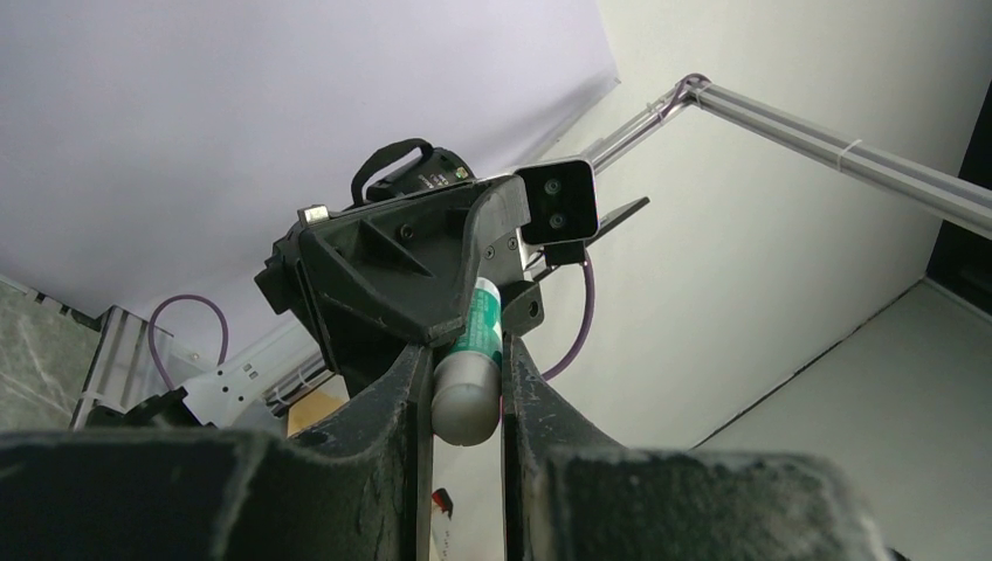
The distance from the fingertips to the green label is 17 millimeters.
